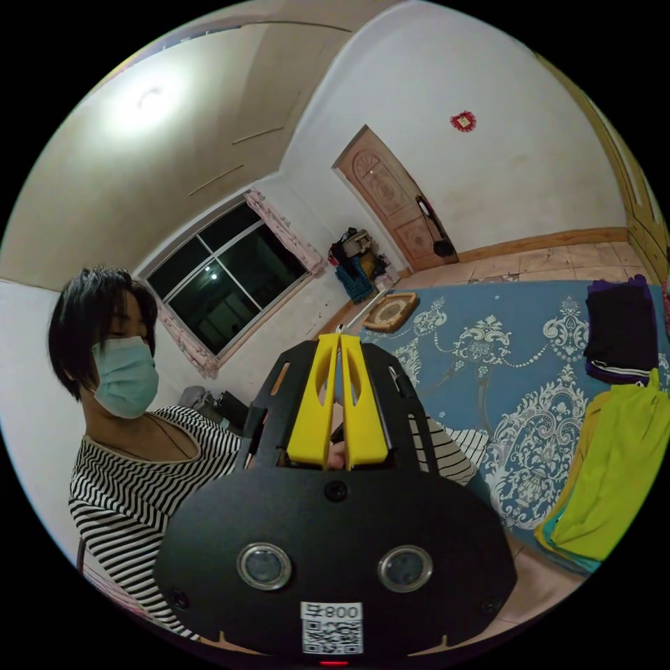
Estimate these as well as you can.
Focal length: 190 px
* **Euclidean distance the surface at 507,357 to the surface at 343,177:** 171.8 in
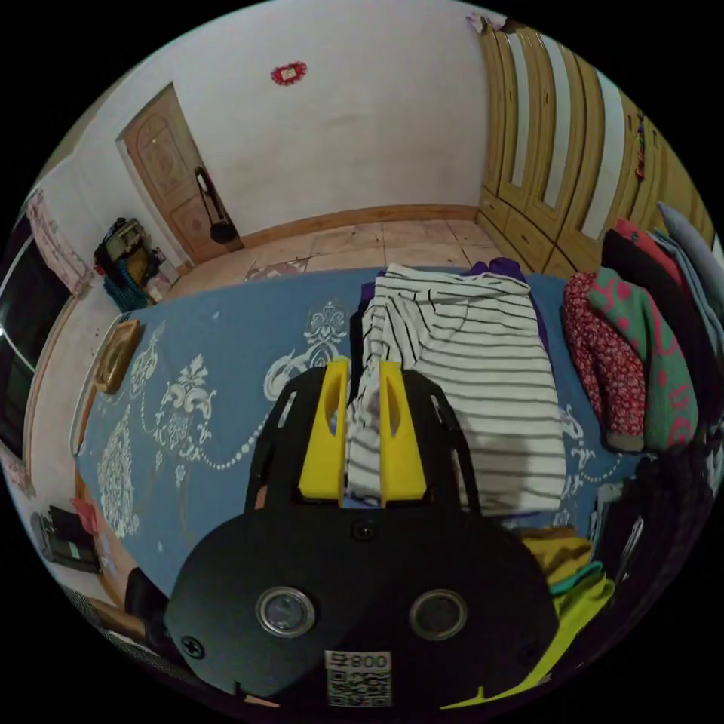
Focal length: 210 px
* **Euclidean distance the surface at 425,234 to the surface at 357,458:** 93.0 in
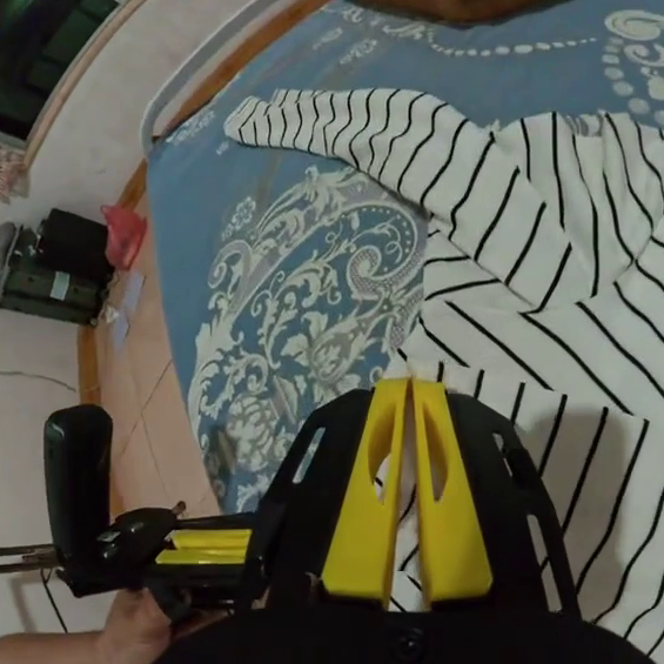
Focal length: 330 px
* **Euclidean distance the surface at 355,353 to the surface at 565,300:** 8.9 in
